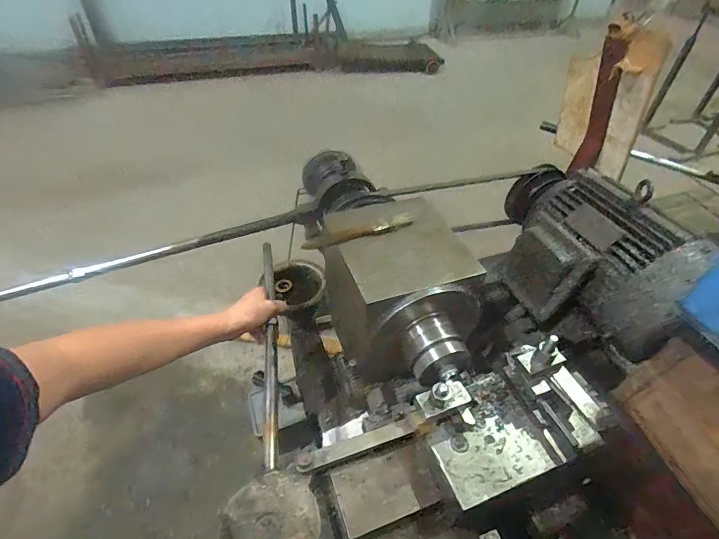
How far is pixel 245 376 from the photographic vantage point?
59.55 inches

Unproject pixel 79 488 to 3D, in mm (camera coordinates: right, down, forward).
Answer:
(-831, 654, 1196)

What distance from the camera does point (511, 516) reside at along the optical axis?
0.425 m

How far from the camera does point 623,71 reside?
0.711 m

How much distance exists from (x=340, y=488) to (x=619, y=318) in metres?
0.449

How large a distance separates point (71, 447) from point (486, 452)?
4.495 feet

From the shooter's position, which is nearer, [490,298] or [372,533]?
[372,533]

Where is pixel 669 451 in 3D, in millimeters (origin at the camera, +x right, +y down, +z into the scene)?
(336, 197, 422)

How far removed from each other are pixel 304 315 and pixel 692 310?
58.8cm

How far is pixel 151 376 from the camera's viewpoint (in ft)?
4.758

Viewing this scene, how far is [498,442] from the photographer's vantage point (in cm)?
42.1

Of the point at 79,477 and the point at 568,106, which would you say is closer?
the point at 568,106

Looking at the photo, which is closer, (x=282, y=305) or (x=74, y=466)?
(x=282, y=305)

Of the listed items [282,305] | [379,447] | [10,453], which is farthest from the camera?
[282,305]

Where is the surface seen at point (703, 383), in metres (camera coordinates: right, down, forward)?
(0.337, 0.111, 0.381)

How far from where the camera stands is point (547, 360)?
43.2 cm

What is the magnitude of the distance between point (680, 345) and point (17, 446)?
23.42 inches

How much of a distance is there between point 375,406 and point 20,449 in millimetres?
354

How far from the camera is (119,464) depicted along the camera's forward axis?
126.3 centimetres

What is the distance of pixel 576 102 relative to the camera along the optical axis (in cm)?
86.4

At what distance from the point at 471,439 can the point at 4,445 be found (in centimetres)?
40.2

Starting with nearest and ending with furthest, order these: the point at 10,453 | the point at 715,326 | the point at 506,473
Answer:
the point at 10,453 → the point at 715,326 → the point at 506,473

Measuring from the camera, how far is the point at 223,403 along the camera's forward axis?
4.720 feet
